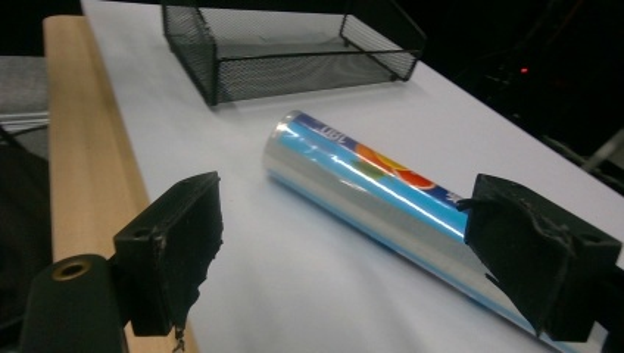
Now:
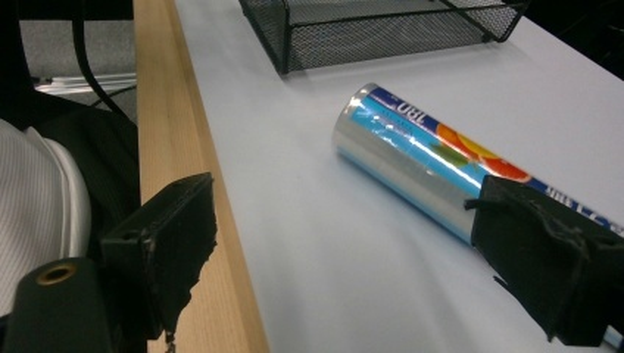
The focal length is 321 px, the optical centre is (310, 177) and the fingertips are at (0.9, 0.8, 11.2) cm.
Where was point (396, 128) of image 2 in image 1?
[320, 148]
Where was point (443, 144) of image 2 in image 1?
[362, 161]
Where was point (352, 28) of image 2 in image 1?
[276, 64]
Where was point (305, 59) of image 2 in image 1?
[233, 91]
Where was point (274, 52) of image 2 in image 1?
[202, 85]
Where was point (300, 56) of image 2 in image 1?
[229, 88]
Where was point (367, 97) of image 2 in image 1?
[292, 122]
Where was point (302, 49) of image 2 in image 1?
[230, 82]
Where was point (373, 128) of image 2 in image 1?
[299, 149]
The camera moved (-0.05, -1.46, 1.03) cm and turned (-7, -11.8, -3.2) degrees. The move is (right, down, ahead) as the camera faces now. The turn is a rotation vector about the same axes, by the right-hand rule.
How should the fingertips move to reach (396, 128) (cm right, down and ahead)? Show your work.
Same point in image 1: (320, 148)
Lens distortion: small
Corrected for the turn = (320, 148) rotated by (7, 11.8, 3.2) degrees = (391, 109)
Disparity in y = 109 − 128 = -19 px
Pixels from centre = 109 − 177 = -68 px
Depth = (focal length × move down − pixels from centre × move ahead) / disparity = (321 × (-1.46) − (-68) × 1.03) / (-19) = (-468.66 − (-70.04)) / (-19) = -398.62 / (-19) = 21.0 cm
Right of the camera = (x − centre x) × depth / focal length = (396 − 310) × 21.0 / 321 = 5.6 cm
Down from the camera = (y − centre y) × depth / focal length = (128 − 177) × 21.0 / 321 = -3.2 cm
From the fingertips = (right, down, depth) − fingertips = (5.6, -3.2, 21.0) − (0.9, 0.8, 11.2) = (4.7, -4.0, 9.8) cm
Between the fingers? no
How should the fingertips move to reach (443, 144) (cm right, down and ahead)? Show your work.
Same point in image 1: (362, 161)
Lens distortion: small
Corrected for the turn = (362, 161) rotated by (7, 11.8, 3.2) degrees = (437, 124)
Disparity in y = 124 − 144 = -20 px
Pixels from centre = 124 − 177 = -53 px
Depth = (focal length × move down − pixels from centre × move ahead) / disparity = (321 × (-1.46) − (-53) × 1.03) / (-20) = (-468.66 − (-54.59)) / (-20) = -414.07 / (-20) = 20.7 cm
Right of the camera = (x − centre x) × depth / focal length = (443 − 310) × 20.7 / 321 = 8.6 cm
Down from the camera = (y − centre y) × depth / focal length = (144 − 177) × 20.7 / 321 = -2.1 cm
From the fingertips = (right, down, depth) − fingertips = (8.6, -2.1, 20.7) − (0.9, 0.8, 11.2) = (7.7, -2.9, 9.5) cm
Between the fingers? no
